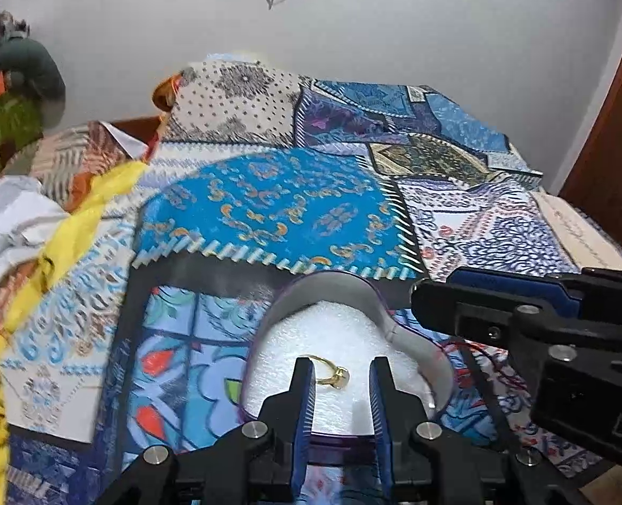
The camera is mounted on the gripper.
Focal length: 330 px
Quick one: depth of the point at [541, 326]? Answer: It's roughly 6.8 centimeters from the lens.
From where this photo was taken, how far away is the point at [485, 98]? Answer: Close to 143.5 centimeters.
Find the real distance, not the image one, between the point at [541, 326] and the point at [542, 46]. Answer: Best guess: 200.5 centimeters.
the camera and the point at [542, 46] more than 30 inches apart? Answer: Yep.
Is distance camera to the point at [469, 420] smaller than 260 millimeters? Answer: Yep.
